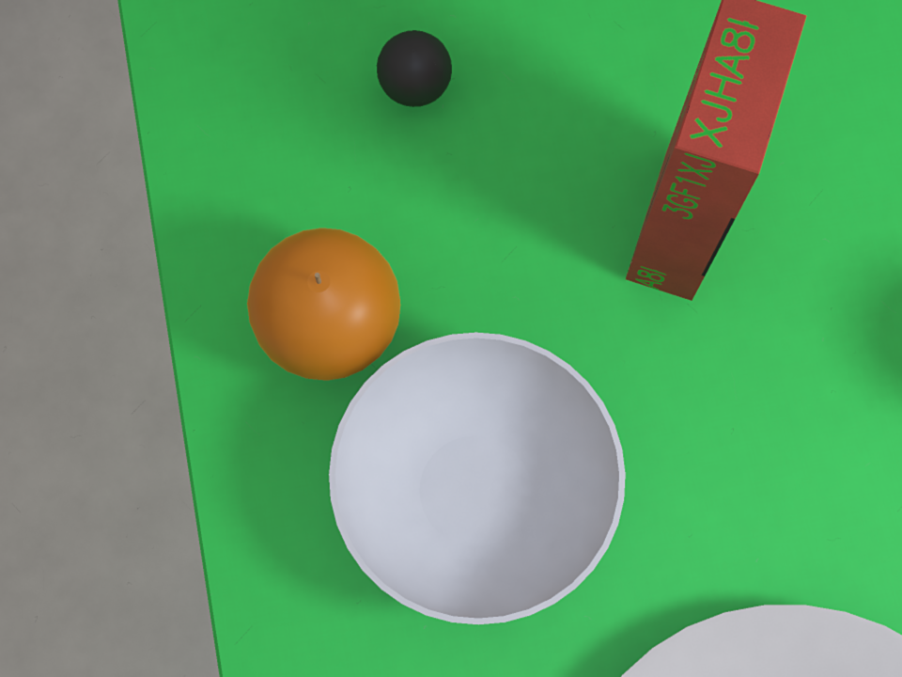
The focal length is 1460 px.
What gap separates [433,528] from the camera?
76.9 cm

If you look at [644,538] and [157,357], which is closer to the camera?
[644,538]

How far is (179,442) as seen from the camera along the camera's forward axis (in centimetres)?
153.8

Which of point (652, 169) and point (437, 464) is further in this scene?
point (652, 169)

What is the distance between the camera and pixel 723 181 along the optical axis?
0.658m

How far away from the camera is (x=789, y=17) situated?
0.661 metres

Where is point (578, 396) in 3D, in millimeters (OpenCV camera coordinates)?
(66, 30, 757)

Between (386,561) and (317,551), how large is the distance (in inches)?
1.78

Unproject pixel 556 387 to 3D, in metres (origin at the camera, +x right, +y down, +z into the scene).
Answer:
(0.055, 0.026, 0.765)

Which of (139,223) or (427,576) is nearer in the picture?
(427,576)

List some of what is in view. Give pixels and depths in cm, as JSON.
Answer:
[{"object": "ball", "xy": [413, 68], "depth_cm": 80.5}]

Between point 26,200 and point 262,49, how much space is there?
0.843m

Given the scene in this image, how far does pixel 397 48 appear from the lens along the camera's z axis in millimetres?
809

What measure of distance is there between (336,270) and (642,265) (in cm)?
16.8

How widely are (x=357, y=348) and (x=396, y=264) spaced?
3.44 inches

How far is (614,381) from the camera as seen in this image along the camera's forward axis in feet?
2.614

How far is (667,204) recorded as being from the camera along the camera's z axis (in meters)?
0.701

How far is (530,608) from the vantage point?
2.345 feet
